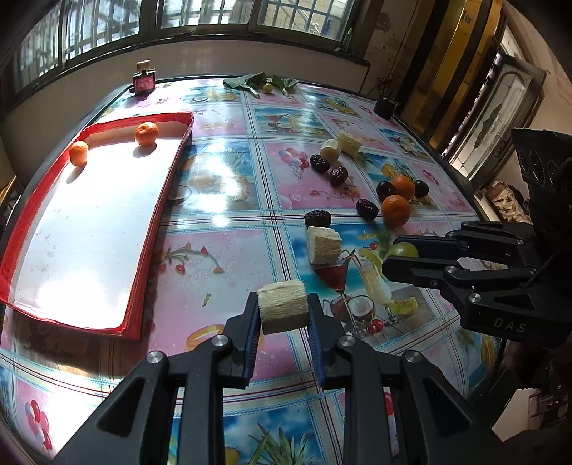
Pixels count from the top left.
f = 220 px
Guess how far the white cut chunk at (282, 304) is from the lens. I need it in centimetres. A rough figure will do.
11
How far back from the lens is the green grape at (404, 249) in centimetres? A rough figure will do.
14
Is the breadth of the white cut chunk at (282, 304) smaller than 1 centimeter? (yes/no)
no
